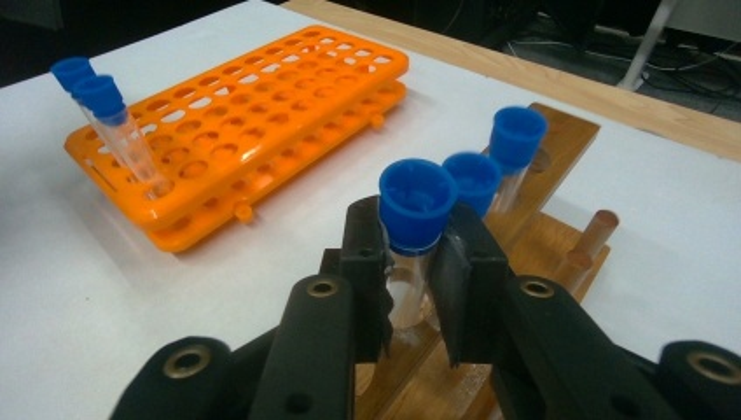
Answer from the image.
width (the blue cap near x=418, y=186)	1.3 cm
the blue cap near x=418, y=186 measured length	1.9 cm
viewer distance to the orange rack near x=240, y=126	26.9 cm
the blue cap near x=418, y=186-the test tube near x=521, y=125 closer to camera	The blue cap
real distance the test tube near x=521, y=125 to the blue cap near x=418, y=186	6.6 cm
